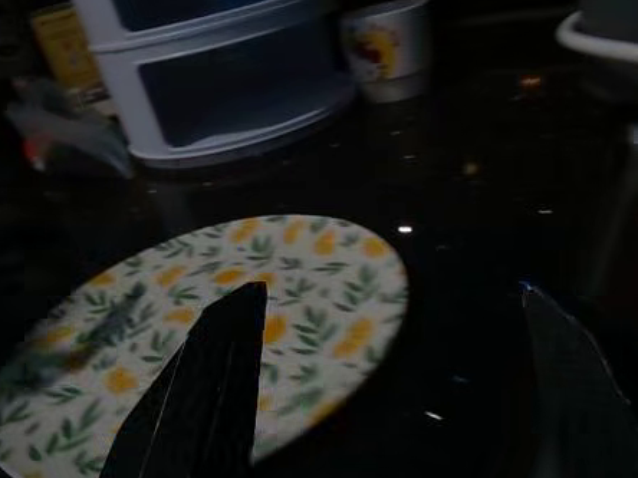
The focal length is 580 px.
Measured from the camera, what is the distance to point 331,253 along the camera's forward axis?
0.994 feet

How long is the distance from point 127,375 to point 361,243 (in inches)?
4.98

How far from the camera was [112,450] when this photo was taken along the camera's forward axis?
7.4cm

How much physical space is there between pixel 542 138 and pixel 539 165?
0.127ft

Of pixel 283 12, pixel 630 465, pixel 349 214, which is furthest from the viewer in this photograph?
pixel 283 12

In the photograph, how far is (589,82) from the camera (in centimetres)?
40.4

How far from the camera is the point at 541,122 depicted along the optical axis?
386 millimetres

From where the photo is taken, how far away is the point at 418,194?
1.136 ft

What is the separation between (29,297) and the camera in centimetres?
35.9

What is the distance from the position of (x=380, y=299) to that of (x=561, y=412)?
0.164 meters

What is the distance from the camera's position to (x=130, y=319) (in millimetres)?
305

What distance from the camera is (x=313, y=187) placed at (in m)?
0.397

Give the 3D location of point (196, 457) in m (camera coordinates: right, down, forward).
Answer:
(-0.015, 0.026, 0.071)

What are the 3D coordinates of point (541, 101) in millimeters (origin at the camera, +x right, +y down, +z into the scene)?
(164, -102, 420)

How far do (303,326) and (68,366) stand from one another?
0.115m

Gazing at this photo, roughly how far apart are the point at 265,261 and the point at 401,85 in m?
0.252

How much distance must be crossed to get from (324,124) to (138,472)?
1.450ft

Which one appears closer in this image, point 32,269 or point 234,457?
point 234,457

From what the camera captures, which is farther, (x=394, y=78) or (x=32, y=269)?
(x=394, y=78)

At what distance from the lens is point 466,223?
302mm

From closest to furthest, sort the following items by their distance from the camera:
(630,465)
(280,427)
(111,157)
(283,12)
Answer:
(630,465), (280,427), (283,12), (111,157)

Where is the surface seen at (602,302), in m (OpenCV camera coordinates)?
(0.131, 0.029, 0.263)

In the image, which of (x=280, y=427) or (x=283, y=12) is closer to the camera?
(x=280, y=427)
